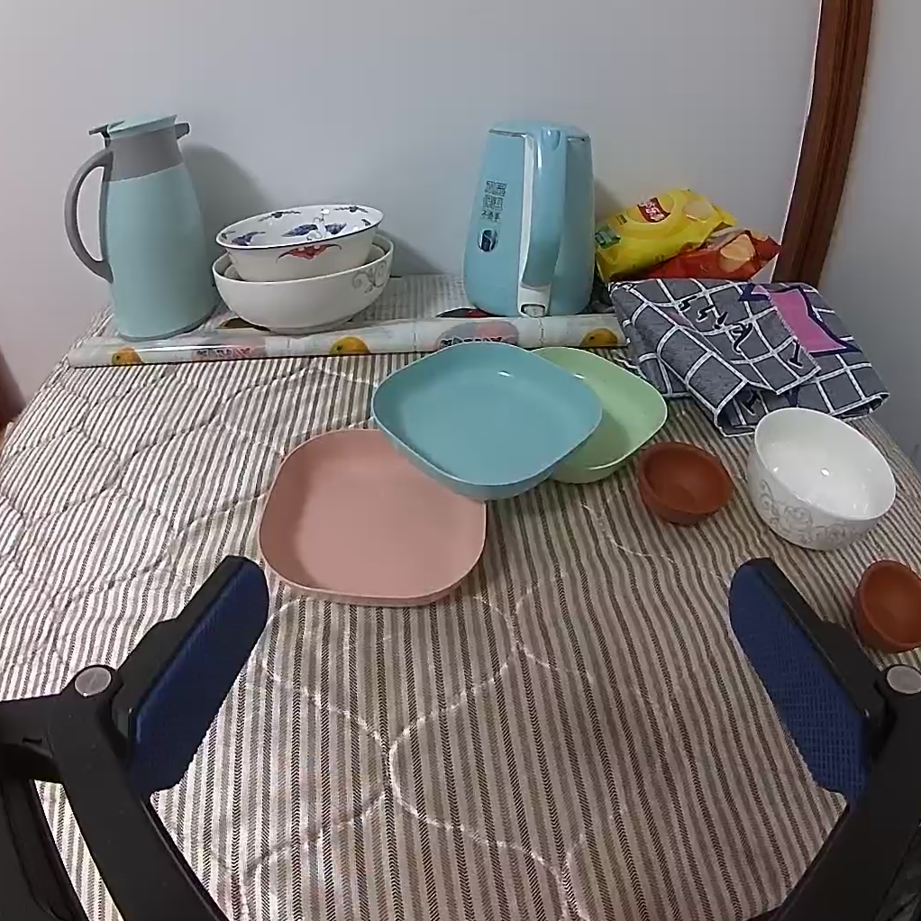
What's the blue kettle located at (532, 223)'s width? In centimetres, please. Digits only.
12.9
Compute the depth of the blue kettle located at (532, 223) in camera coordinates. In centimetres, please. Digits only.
48.0
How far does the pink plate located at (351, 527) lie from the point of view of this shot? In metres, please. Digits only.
0.359
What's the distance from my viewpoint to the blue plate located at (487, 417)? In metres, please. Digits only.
0.410
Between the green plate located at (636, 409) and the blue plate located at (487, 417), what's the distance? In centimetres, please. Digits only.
13.9
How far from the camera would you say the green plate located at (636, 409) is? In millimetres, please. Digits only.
467
